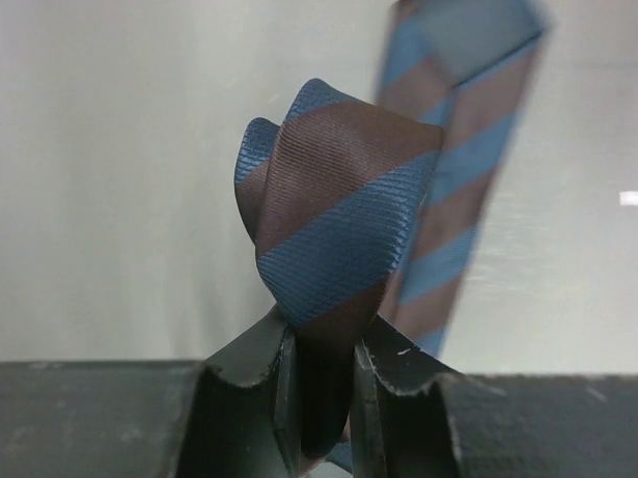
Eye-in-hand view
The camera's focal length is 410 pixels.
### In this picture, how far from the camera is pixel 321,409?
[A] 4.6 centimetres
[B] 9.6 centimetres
B

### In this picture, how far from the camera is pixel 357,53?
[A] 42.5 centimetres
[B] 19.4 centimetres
B

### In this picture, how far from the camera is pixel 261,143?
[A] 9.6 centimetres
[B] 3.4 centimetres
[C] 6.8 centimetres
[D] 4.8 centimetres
A

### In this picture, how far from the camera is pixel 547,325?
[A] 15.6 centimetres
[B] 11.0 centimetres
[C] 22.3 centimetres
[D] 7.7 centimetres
C

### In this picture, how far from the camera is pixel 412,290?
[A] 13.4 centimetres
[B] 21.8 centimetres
B

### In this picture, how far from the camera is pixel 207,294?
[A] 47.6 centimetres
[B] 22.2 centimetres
B

